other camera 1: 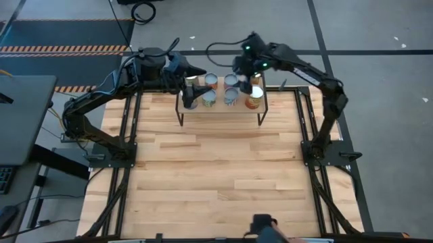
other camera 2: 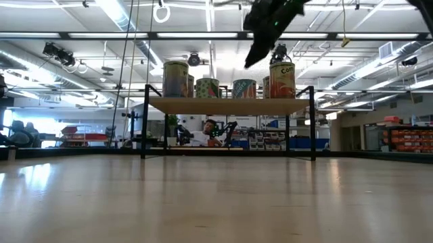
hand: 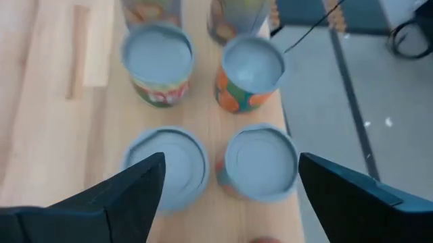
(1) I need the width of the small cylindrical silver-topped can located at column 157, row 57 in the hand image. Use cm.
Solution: 5.8 centimetres
